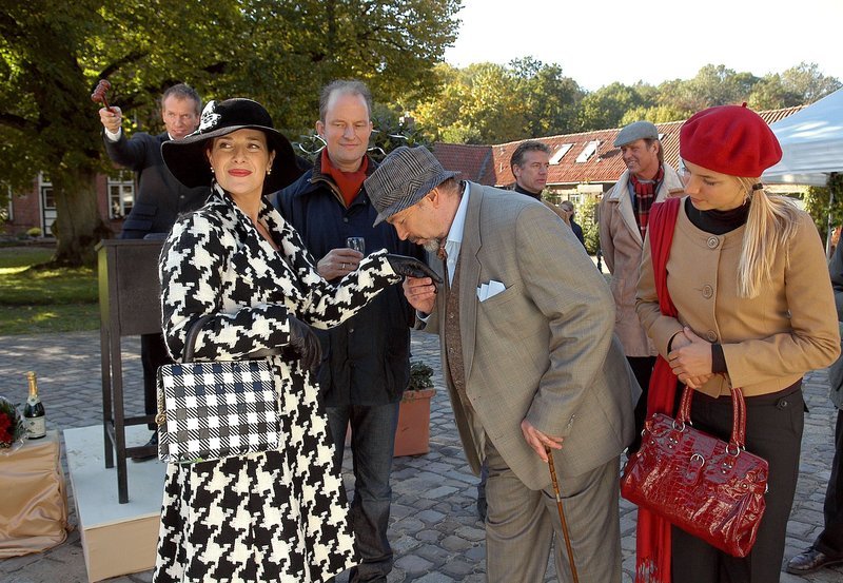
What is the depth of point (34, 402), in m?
3.93
